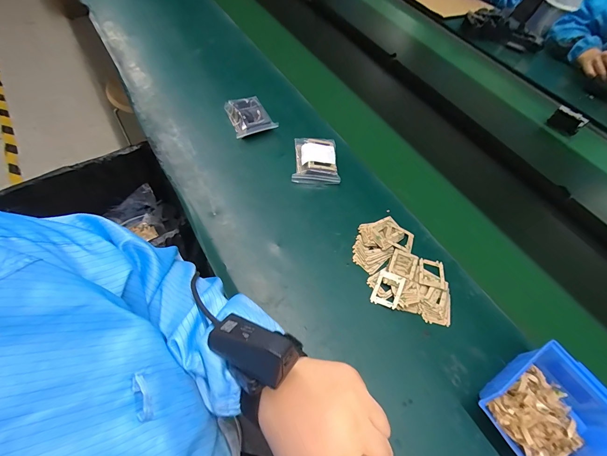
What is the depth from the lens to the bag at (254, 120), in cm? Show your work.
Edge pixels: (236, 137), (278, 124)
True span parallel to the image plane ≈ 9.4 cm
Span in pixels = √((278 - 236)² + (137 - 124)²) = 44 px
Focal length ≈ 300 px
Distance from the camera = focal length × true span / span in pixels = 300 × 9.4 / 44 = 64.1 cm
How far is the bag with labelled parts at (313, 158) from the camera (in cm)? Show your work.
Edge pixels: (291, 178), (340, 178)
True span parallel to the image plane ≈ 9.5 cm
Span in pixels = 340 - 291 = 49 px
Distance from the camera = focal length × true span / span in pixels = 300 × 9.5 / 49 = 58.2 cm
